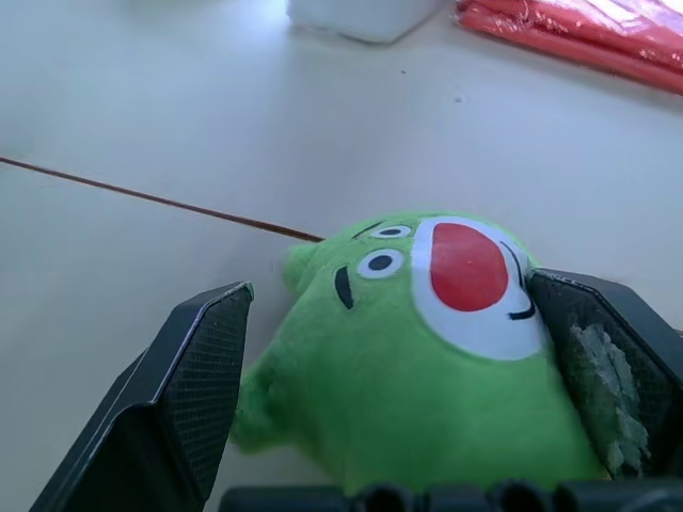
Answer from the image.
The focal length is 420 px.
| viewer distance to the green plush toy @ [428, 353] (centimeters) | 7.9 |
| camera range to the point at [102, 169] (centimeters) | 16.5 |
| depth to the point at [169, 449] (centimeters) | 6.3 |
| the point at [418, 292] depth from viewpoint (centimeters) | 8.7 |
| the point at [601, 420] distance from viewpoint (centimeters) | 7.2 |
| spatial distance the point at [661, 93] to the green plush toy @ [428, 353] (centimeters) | 25.5 |
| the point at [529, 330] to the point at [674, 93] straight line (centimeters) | 24.1 |
